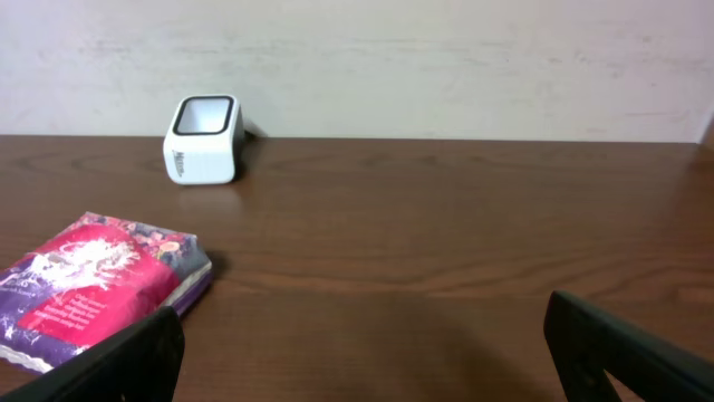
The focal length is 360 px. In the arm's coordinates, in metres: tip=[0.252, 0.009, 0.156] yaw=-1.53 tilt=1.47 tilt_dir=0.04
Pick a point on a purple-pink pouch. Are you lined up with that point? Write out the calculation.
Purple-pink pouch: pixel (119, 267)
Where the gripper would land, going straight down: below the image
Error right in the image ~ -0.171 m
Error up in the image ~ 0.135 m
Image right, in the arm's axes = (cos(yaw), sin(yaw)) = (cos(-1.53), sin(-1.53)) = (0.041, -0.999)
Image up, in the arm's axes = (-sin(yaw), cos(yaw)) = (0.999, 0.041)
Move = error right * image right + error up * image up = -0.171 * (0.041, -0.999) + 0.135 * (0.999, 0.041) = (0.128, 0.176) m
New position = tip + move = (0.252, 0.009) + (0.128, 0.176) = (0.380, 0.185) m
Length of the move = sqrt(0.128**2 + 0.176**2) = 0.218 m
Lined up (within 0.02 m)? 0.218 >= 0.02, so no
